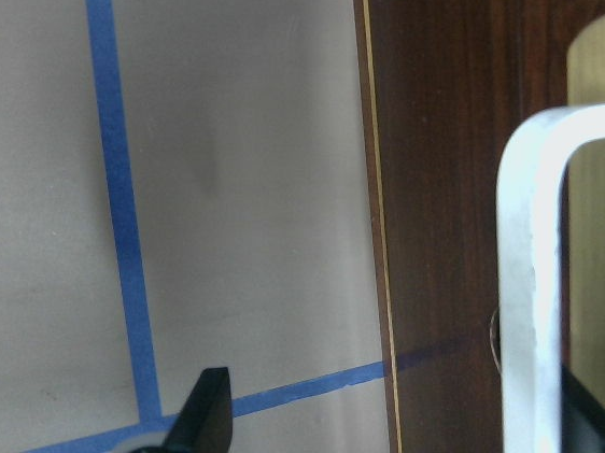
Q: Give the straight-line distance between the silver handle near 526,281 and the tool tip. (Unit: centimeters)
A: 6.9
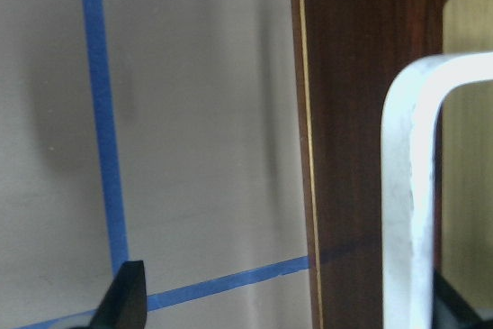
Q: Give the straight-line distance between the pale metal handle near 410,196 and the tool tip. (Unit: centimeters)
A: 6.4
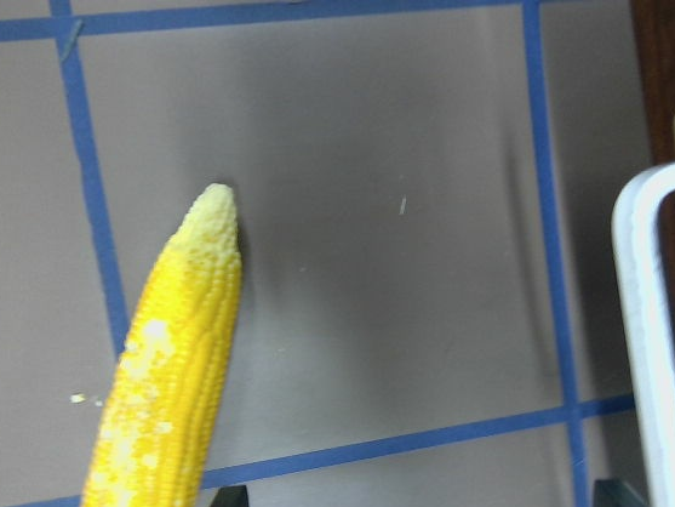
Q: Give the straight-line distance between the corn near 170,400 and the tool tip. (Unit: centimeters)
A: 14.2
